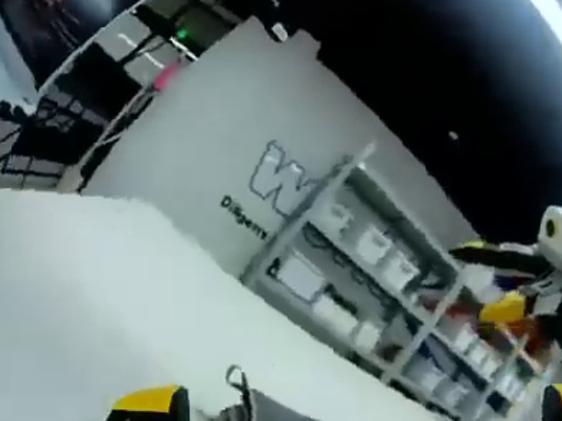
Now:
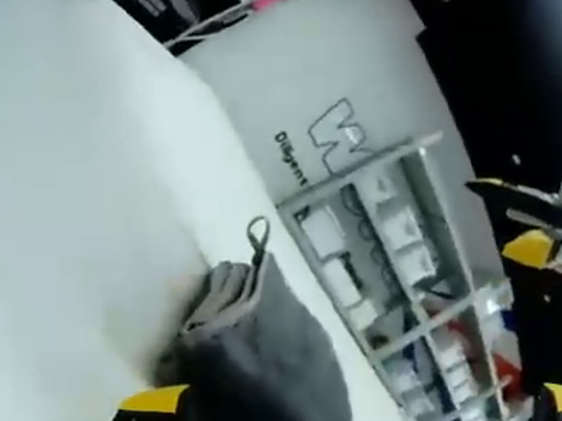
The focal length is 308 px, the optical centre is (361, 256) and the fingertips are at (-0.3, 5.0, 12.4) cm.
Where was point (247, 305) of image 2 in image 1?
out of view
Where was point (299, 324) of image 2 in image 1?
out of view
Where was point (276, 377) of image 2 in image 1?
out of view
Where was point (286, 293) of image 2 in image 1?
[283, 416]
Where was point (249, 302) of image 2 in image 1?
out of view
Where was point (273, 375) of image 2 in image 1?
out of view
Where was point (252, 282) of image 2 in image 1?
out of view
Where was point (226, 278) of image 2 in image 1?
out of view
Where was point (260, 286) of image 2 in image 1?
out of view
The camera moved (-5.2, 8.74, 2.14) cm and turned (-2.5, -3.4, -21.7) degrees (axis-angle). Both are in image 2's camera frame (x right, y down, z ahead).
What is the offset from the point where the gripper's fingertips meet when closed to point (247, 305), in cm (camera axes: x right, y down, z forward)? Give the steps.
Match in image 1: out of view, so can't triangulate
Estimated depth ≈ 18.1 cm
Right of the camera ≈ -7.1 cm
Down from the camera ≈ 3.0 cm
Offset = (right, down, depth) − fingertips = (-7.1, 3.0, 18.1) − (-0.3, 5.0, 12.4) = (-6.8, -2.0, 5.7) cm
Between the fingers? no
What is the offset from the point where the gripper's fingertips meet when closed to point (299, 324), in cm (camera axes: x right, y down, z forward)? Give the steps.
Match in image 1: out of view, so can't triangulate
Estimated depth ≈ 27.7 cm
Right of the camera ≈ -5.8 cm
Down from the camera ≈ 6.2 cm
Offset = (right, down, depth) − fingertips = (-5.8, 6.2, 27.7) − (-0.3, 5.0, 12.4) = (-5.5, 1.2, 15.3) cm
Between the fingers? no
